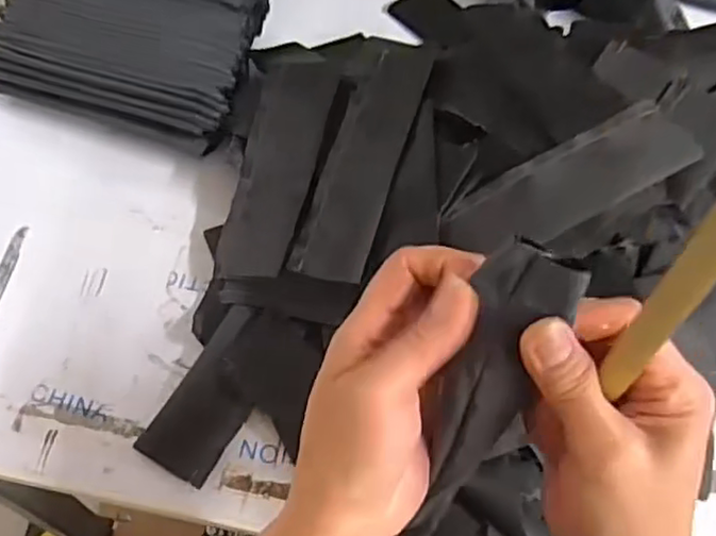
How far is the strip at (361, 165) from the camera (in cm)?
47.1
